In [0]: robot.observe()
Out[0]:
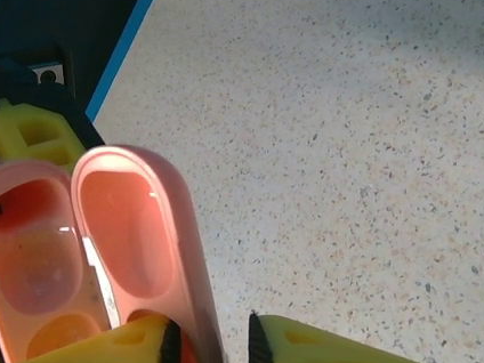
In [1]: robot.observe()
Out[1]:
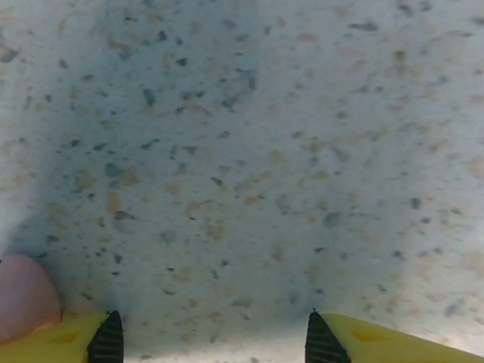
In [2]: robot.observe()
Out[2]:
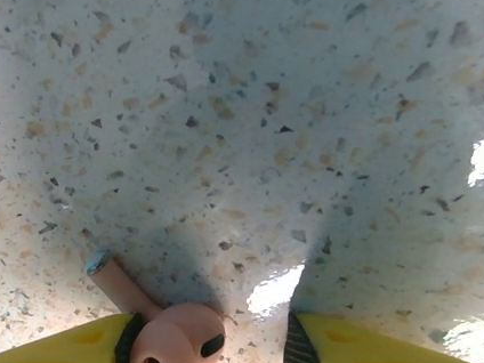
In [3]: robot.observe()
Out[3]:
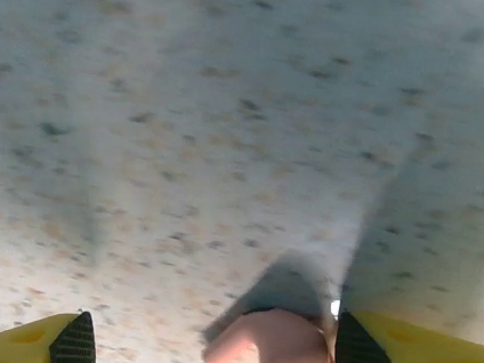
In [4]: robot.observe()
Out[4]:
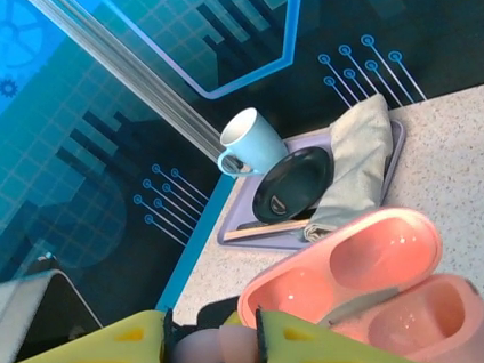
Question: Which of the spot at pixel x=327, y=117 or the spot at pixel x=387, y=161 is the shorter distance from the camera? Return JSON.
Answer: {"estimate": "spot at pixel x=387, y=161"}

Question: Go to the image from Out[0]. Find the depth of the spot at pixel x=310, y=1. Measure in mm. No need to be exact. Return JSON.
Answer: {"estimate_mm": 391}

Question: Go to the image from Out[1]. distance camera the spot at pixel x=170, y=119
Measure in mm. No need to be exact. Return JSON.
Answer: {"estimate_mm": 84}

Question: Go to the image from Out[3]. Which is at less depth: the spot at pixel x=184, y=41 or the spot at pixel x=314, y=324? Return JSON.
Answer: {"estimate": "spot at pixel x=184, y=41"}

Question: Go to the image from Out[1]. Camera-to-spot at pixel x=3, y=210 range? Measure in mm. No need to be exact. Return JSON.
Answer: {"estimate_mm": 84}

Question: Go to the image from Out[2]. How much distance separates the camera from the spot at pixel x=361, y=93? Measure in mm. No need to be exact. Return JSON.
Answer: {"estimate_mm": 68}

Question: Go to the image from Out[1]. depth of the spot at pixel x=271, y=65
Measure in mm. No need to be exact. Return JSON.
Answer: {"estimate_mm": 84}

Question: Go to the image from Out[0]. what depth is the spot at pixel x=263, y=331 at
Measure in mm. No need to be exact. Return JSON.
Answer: {"estimate_mm": 80}

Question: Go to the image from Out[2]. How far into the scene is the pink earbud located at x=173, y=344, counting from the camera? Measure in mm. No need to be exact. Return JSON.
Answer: {"estimate_mm": 82}

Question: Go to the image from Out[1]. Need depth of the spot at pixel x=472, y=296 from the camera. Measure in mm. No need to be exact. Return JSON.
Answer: {"estimate_mm": 104}

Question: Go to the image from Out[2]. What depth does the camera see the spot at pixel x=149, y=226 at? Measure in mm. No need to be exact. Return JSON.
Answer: {"estimate_mm": 87}

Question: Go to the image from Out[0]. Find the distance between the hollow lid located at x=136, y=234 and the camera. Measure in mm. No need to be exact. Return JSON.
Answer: {"estimate_mm": 84}

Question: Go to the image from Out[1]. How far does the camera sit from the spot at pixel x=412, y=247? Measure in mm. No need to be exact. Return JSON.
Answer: {"estimate_mm": 99}

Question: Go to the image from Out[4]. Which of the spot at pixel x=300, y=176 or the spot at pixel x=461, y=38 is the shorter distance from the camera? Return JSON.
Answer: {"estimate": "spot at pixel x=461, y=38"}

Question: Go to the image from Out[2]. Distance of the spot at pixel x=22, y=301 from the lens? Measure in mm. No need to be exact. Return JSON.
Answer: {"estimate_mm": 104}

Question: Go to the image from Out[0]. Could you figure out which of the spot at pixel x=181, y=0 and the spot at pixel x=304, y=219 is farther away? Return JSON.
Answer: {"estimate": "spot at pixel x=181, y=0"}

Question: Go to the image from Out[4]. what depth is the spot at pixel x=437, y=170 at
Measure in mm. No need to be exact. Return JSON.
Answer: {"estimate_mm": 558}

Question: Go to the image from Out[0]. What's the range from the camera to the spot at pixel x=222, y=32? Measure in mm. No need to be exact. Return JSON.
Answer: {"estimate_mm": 472}

